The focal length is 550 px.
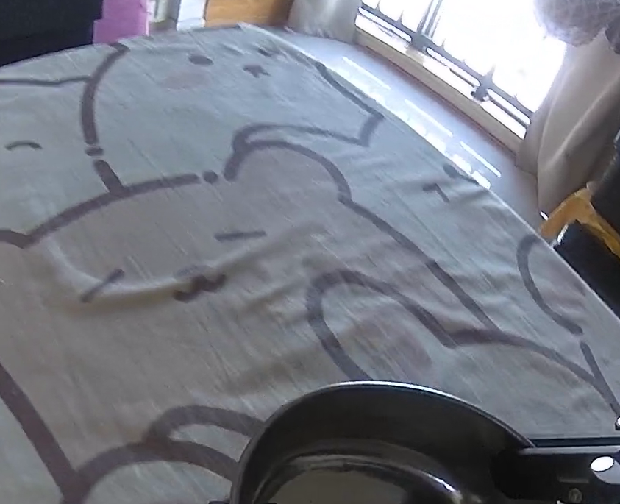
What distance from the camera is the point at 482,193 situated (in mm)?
519

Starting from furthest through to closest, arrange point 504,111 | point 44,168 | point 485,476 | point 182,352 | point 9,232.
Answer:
point 504,111 > point 44,168 > point 9,232 > point 182,352 > point 485,476

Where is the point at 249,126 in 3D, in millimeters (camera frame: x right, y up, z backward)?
(-51, 115, -488)

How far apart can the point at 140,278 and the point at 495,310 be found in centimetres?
26.1

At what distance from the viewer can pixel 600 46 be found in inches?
68.79

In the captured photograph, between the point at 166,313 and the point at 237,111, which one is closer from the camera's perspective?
the point at 166,313

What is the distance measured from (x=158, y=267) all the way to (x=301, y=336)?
102 mm

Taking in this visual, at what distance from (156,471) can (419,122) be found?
91.02 inches

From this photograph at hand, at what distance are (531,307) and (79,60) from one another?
0.485 metres

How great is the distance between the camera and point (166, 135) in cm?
44.9

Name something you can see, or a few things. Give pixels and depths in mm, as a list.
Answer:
- tablecloth (25,264): 316 mm

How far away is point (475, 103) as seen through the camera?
250.6 centimetres

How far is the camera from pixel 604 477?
12.6cm

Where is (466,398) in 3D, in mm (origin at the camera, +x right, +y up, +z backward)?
(104, -91, -339)

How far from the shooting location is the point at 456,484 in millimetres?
194

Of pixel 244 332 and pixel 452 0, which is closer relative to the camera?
pixel 244 332

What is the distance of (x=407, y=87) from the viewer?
103.40 inches

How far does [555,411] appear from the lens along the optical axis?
0.357 meters
